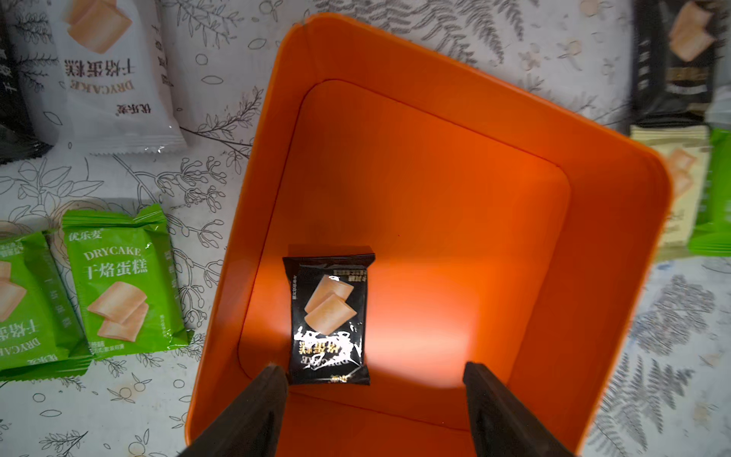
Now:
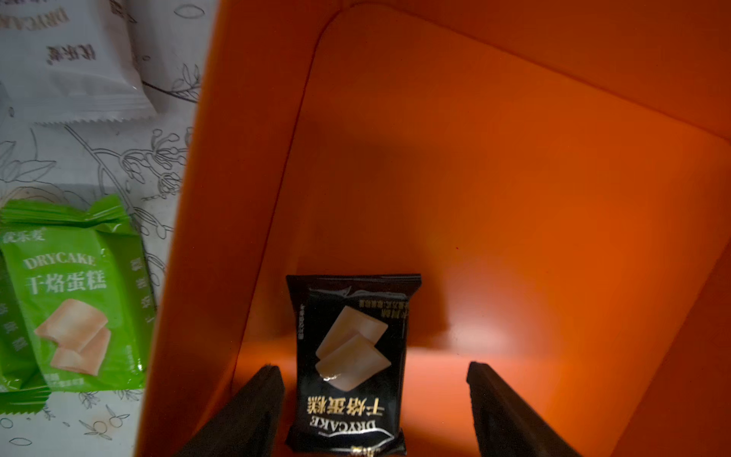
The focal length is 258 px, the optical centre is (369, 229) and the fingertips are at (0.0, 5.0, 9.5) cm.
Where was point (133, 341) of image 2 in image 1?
[166, 312]
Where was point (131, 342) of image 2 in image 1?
[164, 313]
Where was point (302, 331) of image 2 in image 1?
[295, 294]
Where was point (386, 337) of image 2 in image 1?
[352, 295]
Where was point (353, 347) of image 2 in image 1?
[331, 303]
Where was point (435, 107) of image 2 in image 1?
[379, 145]
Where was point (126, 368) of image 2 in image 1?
[159, 334]
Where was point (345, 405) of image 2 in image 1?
[326, 345]
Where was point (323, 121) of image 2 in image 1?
[306, 153]
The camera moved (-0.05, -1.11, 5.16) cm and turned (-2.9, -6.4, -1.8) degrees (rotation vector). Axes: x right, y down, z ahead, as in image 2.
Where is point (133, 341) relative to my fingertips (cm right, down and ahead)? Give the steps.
Match in image 1: (166, 312)
Lens distortion: small
Corrected for the turn = (166, 312) rotated by (2.9, 6.4, 1.8) degrees = (209, 287)
Disparity in x = 209 - 133 = 76 px
Pixels from centre = 209 - 369 = -160 px
Depth = (focal length × move right - pixels from centre × move ahead) / disparity = (258 × (-0.05) - (-160) × 5.16) / 76 = (-12.9 - (-825.6)) / 76 = 812.7 / 76 = 10.7 cm
Right of the camera ≈ -9.8 cm
Down from the camera ≈ 4.3 cm
From the fingertips = (right, down, depth) - fingertips = (-9.8, 4.3, 10.7) - (0.0, 5.0, 9.5) = (-9.8, -0.7, 1.2) cm
Would closing now pinch that exact spot? no
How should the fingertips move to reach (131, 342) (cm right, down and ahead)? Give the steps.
Match in image 1: (164, 313)
Lens distortion: small
Corrected for the turn = (164, 313) rotated by (2.9, 6.4, 1.8) degrees = (208, 288)
Disparity in x = 208 - 131 = 77 px
Pixels from centre = 208 - 369 = -161 px
Depth = (focal length × move right - pixels from centre × move ahead) / disparity = (258 × (-0.05) - (-161) × 5.16) / 77 = (-12.9 - (-830.76)) / 77 = 817.86 / 77 = 10.6 cm
Right of the camera ≈ -9.8 cm
Down from the camera ≈ 4.4 cm
From the fingertips = (right, down, depth) - fingertips = (-9.8, 4.4, 10.6) - (0.0, 5.0, 9.5) = (-9.8, -0.6, 1.1) cm
Would closing now pinch that exact spot? no
